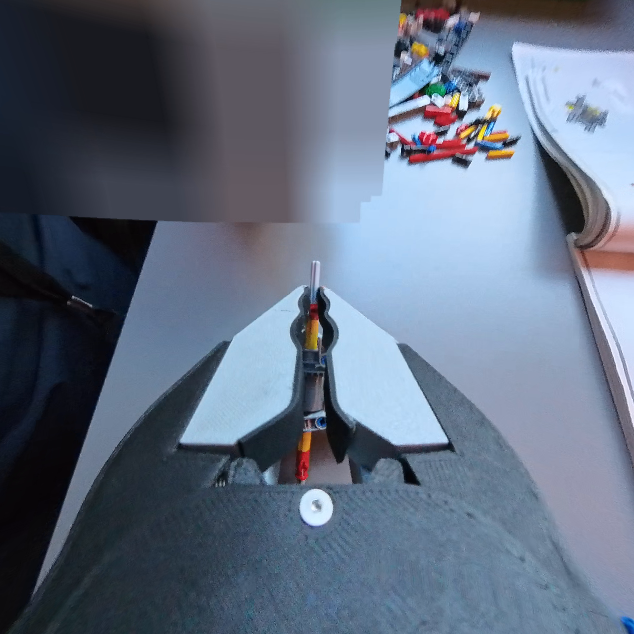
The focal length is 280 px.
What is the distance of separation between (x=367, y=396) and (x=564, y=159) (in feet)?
0.94

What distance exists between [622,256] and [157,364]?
34.6cm

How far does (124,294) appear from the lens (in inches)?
11.56

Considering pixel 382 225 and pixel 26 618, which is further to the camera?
pixel 382 225

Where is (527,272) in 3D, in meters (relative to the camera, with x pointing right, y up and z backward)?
(0.159, 0.034, -0.211)

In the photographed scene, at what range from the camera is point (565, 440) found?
6.64 inches

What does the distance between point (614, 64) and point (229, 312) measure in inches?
18.62

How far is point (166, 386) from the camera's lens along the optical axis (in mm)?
183

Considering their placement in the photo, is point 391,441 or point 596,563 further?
point 596,563

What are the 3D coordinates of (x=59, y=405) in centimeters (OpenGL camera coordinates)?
(-18.8, -6.5, -20.1)

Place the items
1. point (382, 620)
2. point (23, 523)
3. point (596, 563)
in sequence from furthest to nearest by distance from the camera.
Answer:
point (23, 523), point (596, 563), point (382, 620)

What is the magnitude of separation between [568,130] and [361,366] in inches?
12.83

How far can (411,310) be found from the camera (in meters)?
0.20

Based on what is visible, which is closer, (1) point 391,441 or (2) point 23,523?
(1) point 391,441

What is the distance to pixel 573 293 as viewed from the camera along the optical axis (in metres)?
0.20

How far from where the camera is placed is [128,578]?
0.04 metres

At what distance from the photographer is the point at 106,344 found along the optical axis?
23.8cm

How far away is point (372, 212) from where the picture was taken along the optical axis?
0.23m

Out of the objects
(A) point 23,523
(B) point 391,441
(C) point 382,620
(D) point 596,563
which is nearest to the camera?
(C) point 382,620

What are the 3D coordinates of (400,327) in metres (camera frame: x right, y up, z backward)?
(0.059, -0.007, -0.197)

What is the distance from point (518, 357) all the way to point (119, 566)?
221 millimetres

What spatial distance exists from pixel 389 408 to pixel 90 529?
2.59 inches

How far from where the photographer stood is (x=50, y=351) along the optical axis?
20.0 centimetres
